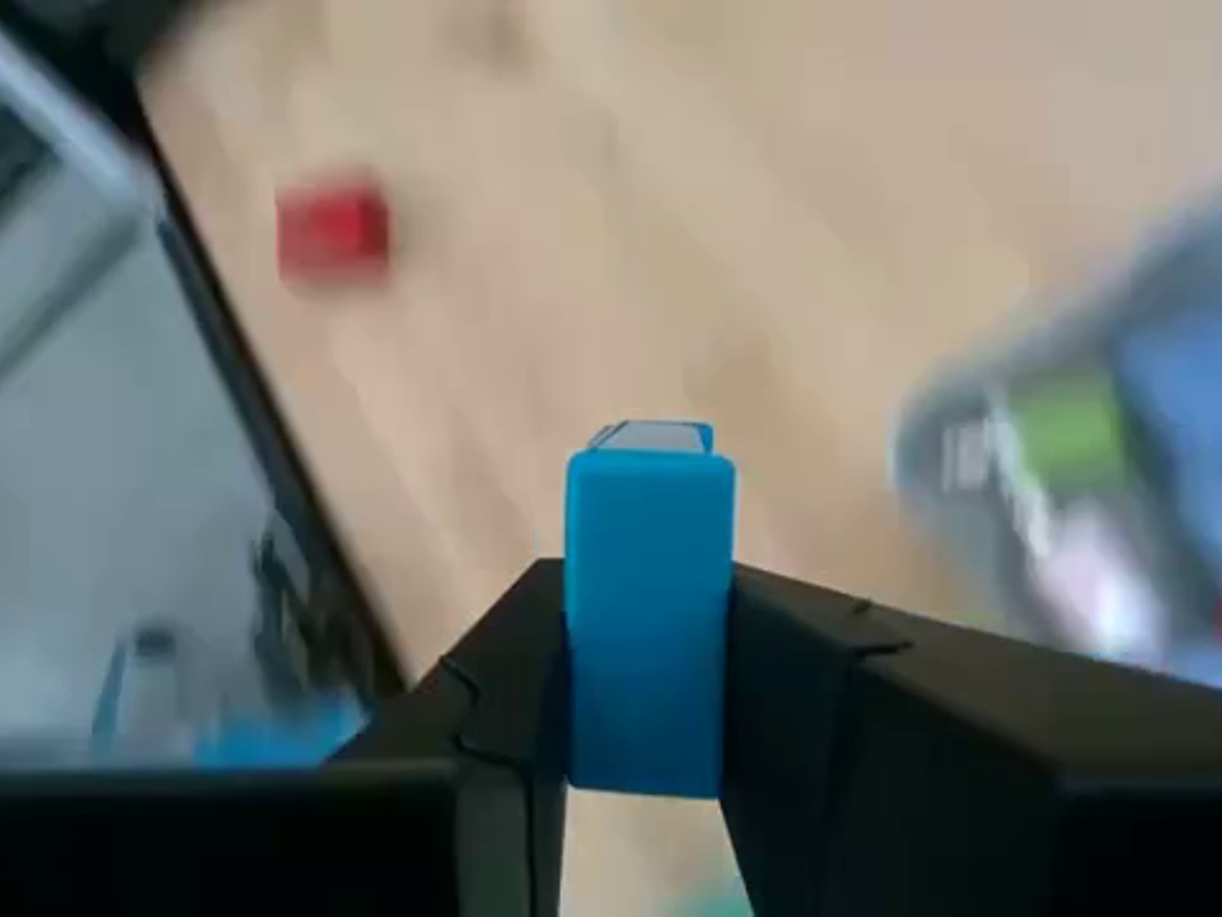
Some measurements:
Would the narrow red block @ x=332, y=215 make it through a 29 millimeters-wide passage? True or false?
false

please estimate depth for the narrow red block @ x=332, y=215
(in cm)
43.8 centimeters

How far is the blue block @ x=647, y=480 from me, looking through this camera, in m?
0.080 meters

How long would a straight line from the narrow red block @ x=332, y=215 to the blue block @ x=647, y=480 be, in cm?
40.2 centimeters

